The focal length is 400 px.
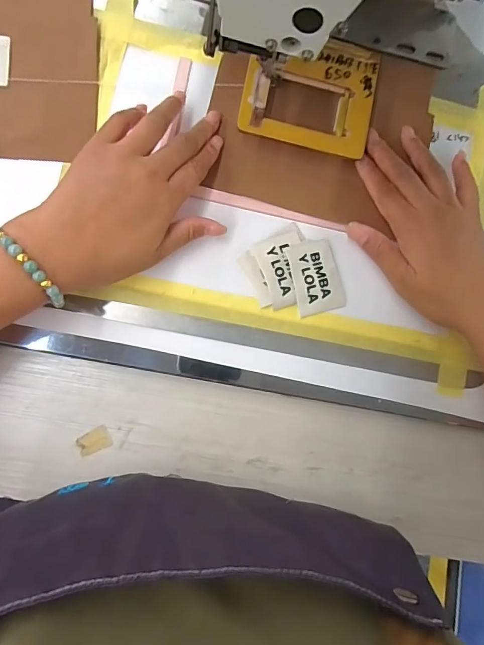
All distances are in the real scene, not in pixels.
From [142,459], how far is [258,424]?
3.84 inches

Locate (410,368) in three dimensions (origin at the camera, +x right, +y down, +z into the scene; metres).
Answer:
(0.142, 0.039, 0.340)

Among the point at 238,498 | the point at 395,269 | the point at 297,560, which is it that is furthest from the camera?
the point at 395,269

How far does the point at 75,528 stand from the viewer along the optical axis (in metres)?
0.21

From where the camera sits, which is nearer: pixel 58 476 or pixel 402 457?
pixel 58 476

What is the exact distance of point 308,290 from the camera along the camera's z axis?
32.4cm

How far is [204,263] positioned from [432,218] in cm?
18.2

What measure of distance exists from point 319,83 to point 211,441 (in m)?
0.31

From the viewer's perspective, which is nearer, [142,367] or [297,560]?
[297,560]

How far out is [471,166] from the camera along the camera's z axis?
14.13 inches

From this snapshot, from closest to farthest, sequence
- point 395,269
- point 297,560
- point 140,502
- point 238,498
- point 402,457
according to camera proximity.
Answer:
point 297,560, point 140,502, point 238,498, point 395,269, point 402,457

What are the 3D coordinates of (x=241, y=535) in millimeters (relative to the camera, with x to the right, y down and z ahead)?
(0, 114, 215)

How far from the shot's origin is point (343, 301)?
0.33 m

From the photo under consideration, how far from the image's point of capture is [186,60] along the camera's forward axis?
337mm

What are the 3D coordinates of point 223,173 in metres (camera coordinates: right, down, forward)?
(-0.016, -0.123, 0.332)

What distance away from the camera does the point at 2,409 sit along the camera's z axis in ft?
1.03

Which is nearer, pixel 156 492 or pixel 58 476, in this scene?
pixel 156 492

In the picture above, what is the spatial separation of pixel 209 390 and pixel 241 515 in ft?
0.39

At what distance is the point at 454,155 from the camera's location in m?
0.36

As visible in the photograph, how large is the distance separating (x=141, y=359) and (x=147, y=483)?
3.97 inches

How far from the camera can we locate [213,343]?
13.05 inches

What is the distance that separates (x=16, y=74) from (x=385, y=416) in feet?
1.35

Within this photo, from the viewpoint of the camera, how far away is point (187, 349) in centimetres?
32.0
